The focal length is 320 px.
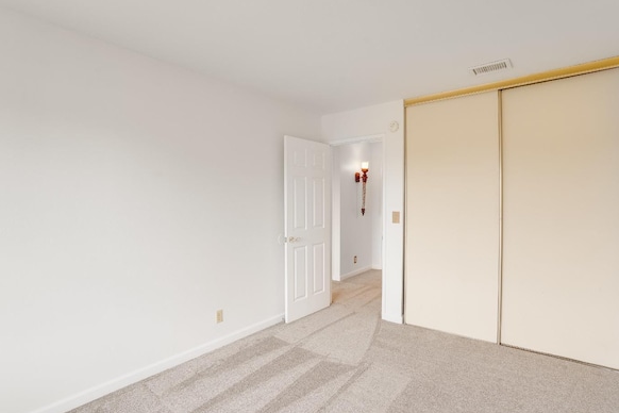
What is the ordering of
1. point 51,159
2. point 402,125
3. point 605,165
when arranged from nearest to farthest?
point 51,159 < point 605,165 < point 402,125

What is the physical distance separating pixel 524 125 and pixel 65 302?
3.89 m

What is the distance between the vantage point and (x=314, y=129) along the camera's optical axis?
13.5 ft

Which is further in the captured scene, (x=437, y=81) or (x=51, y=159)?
(x=437, y=81)

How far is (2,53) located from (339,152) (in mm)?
4347

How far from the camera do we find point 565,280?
8.76ft

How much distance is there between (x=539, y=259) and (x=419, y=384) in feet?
5.11

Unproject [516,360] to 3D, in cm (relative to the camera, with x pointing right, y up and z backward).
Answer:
(178, -132, -270)

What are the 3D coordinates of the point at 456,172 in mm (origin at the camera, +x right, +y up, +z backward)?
(1507, 344, -3221)

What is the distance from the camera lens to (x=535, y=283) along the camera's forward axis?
281 cm

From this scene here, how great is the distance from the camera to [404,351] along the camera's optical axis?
289cm

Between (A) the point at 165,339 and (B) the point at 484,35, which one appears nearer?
(B) the point at 484,35

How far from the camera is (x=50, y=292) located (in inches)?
80.3

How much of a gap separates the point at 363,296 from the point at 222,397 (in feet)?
8.91

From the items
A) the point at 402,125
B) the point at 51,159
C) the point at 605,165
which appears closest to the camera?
the point at 51,159

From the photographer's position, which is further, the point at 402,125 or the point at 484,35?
the point at 402,125

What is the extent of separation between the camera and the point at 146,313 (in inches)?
98.2

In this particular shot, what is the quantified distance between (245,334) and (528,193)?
301cm

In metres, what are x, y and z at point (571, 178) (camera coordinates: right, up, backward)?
(2.21, 0.24, -2.64)

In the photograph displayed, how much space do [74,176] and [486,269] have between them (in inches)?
138

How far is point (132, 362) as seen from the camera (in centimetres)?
242

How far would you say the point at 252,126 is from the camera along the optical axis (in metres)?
3.31

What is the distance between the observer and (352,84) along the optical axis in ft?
10.1
